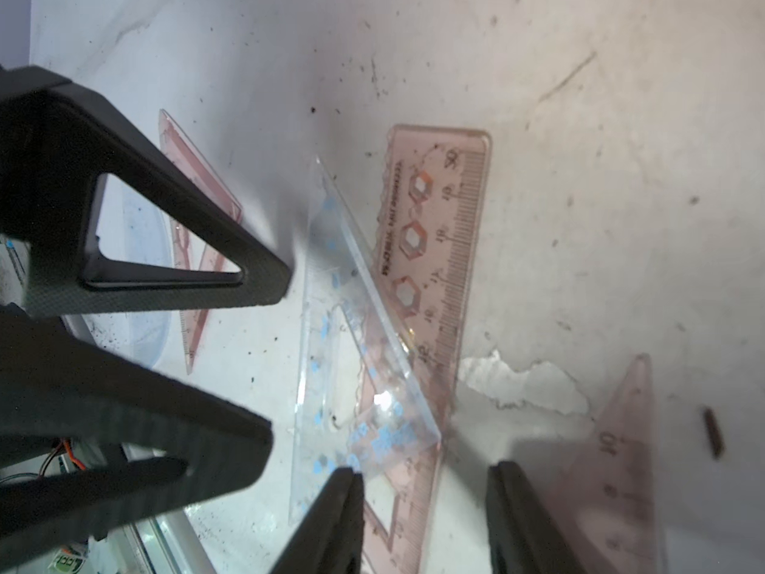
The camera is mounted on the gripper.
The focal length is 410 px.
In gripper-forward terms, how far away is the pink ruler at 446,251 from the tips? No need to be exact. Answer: The pink ruler at 446,251 lies ahead of the gripper tips, along the gripper axis, by 32 millimeters.
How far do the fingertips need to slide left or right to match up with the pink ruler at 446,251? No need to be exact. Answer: The TCP must translate sideways to align with the pink ruler at 446,251, by 5 millimeters right.
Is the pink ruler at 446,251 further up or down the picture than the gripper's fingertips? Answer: In the picture, the pink ruler at 446,251 appears further up.
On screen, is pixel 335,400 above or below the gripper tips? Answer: Pixel 335,400 appears above the gripper tips in the picture.
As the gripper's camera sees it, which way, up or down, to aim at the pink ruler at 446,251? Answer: In this camera frame, the fingers aim at the pink ruler at 446,251 once they move up.
